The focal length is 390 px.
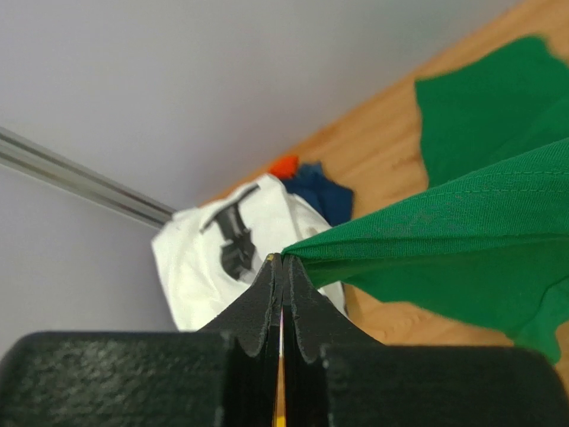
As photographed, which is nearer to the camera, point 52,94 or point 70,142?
point 52,94

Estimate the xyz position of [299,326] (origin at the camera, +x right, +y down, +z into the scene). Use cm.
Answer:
(0.3, 2.4, 8.1)

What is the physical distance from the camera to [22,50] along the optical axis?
1.303ft

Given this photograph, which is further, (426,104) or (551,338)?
(426,104)

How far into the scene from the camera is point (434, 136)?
0.498 m

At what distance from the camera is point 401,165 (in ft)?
1.698

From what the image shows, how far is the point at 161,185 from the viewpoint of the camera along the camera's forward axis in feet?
2.062

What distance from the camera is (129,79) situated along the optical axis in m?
0.458

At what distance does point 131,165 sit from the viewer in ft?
1.885

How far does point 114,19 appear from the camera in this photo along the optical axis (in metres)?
0.395

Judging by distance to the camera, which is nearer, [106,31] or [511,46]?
[106,31]

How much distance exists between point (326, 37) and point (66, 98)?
12.71 inches

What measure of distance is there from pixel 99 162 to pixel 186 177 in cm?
13.3

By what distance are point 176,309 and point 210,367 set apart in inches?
19.86

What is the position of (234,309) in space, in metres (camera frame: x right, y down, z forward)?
(-0.012, 0.023, 0.092)

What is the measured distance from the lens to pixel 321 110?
583mm

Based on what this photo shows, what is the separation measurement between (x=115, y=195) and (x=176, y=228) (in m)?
0.135

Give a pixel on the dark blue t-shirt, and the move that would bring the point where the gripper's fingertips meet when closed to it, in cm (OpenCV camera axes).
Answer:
(323, 187), offset (5.4, -5.7, 38.2)
